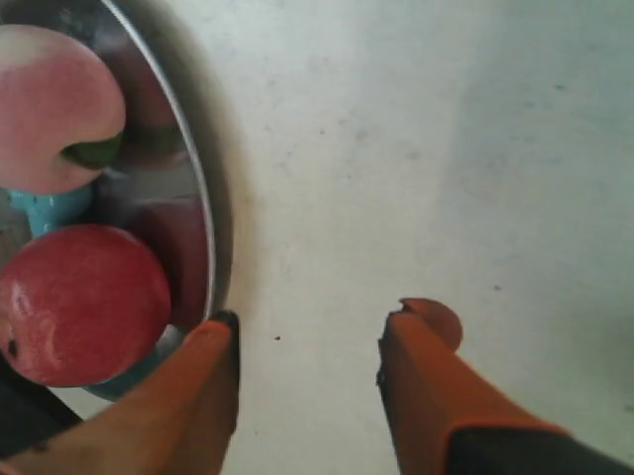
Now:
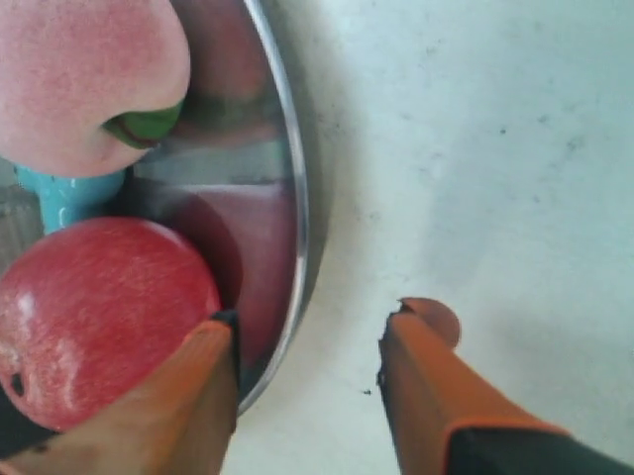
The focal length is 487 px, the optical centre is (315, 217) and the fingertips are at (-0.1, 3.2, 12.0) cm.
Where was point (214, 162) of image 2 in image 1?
[155, 181]
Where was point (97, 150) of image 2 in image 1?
[59, 172]
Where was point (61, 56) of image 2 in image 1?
[22, 108]
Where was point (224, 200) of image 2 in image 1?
[164, 209]
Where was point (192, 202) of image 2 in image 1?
[143, 212]
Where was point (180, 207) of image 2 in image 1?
[135, 216]
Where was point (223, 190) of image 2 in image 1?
[163, 202]
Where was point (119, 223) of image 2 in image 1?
[89, 230]
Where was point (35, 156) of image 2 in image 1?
[14, 180]
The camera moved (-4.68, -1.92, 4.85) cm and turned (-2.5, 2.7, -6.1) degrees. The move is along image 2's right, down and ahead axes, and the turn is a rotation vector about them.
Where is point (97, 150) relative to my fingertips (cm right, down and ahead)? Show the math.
In image 1: (59, 172)
Lens distortion: small
Corrected for the turn = (59, 172) rotated by (2.5, -2.7, 6.1) degrees = (35, 120)
Disparity in x = 35 - 97 = -62 px
Pixels from centre = 35 - 315 = -280 px
Depth = (focal length * move right - pixels from centre * move ahead) / disparity = (487 * (-4.68) - (-280) * 4.85) / (-62) = (-2279.16 - (-1358)) / (-62) = -921.16 / (-62) = 14.9 cm
Right of the camera = (x - centre x) * depth / focal length = (97 - 315) * 14.9 / 487 = -6.7 cm
Down from the camera = (y - centre y) * depth / focal length = (150 - 217) * 14.9 / 487 = -2.0 cm
From the fingertips = (right, down, depth) - fingertips = (-6.7, -2.0, 14.9) - (-0.1, 3.2, 12.0) = (-6.6, -5.2, 2.9) cm
Between the fingers? no
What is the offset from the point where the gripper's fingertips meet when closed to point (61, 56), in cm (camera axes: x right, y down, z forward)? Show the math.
In image 1: (22, 108)
Lens distortion: small
Corrected for the turn = (22, 108) rotated by (2.5, -2.7, 6.1) degrees = (1, 49)
Disparity in x = 1 - 61 = -60 px
Pixels from centre = 1 - 315 = -314 px
Depth = (focal length * move right - pixels from centre * move ahead) / disparity = (487 * (-4.68) - (-314) * 4.85) / (-60) = (-2279.16 - (-1522.9)) / (-60) = -756.26 / (-60) = 12.6 cm
Right of the camera: about -6.4 cm
Down from the camera: about -4.1 cm
From the fingertips = (right, down, depth) - fingertips = (-6.4, -4.1, 12.6) - (-0.1, 3.2, 12.0) = (-6.3, -7.3, 0.6) cm
Between the fingers? no
